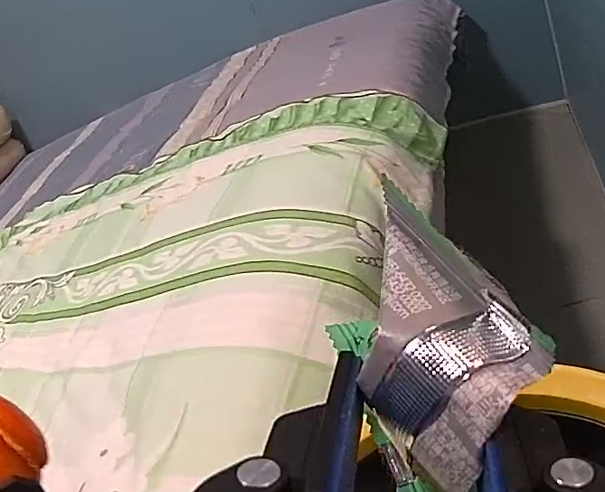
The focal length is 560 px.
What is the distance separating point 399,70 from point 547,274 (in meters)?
0.52

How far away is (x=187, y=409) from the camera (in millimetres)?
414

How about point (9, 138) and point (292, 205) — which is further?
point (9, 138)

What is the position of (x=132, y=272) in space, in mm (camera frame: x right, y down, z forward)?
(-212, 33, 667)

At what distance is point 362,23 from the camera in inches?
54.14

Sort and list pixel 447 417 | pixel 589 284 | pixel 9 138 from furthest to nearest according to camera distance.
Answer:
pixel 9 138
pixel 589 284
pixel 447 417

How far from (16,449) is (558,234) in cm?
119.1

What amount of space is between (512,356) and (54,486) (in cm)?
47.8

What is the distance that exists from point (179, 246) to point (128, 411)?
23.7 centimetres

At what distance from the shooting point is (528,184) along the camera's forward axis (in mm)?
1330

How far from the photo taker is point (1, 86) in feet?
6.72

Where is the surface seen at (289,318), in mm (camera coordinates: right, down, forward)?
(-11, 61, 464)

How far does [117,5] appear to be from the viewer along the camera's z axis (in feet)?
5.68

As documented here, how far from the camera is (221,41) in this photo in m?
1.74

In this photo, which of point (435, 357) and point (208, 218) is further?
point (208, 218)

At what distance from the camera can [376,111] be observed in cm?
83.5

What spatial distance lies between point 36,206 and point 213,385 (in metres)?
1.20

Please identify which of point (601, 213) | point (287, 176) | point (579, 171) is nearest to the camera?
point (287, 176)

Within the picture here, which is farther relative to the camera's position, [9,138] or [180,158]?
[9,138]

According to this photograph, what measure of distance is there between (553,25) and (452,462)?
5.312ft

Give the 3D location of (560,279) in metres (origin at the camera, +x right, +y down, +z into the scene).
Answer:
(0.517, 0.072, 1.038)

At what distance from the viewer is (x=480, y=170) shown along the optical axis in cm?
147.5

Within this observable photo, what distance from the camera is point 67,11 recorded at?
70.11 inches
